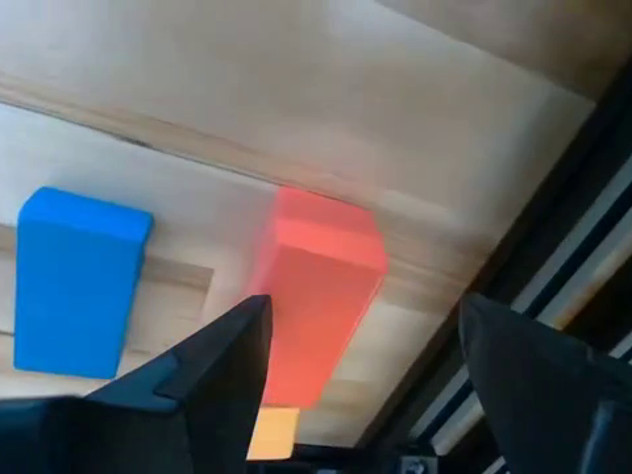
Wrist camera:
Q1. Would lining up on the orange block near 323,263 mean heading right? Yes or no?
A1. No.

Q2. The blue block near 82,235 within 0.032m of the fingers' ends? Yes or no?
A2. No.

